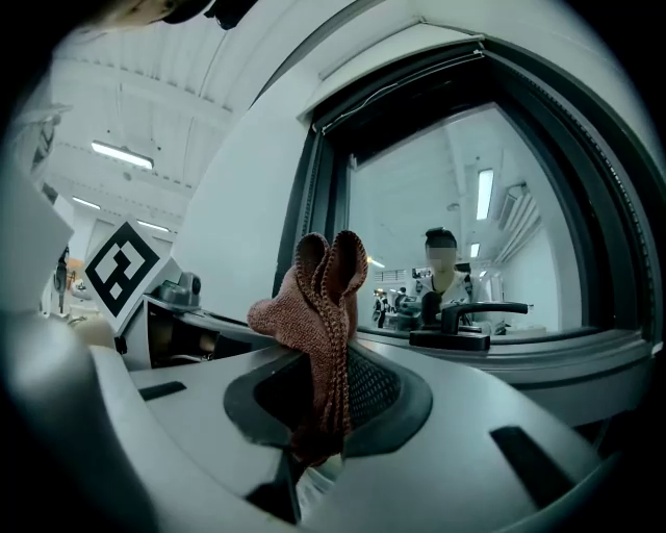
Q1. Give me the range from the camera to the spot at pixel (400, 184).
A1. approx. 212.7cm

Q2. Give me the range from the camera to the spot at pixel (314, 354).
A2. approx. 8.8cm

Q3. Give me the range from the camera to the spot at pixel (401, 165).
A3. approx. 178.2cm

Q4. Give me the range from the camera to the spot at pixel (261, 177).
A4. approx. 38.3cm

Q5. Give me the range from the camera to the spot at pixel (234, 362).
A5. approx. 5.9cm

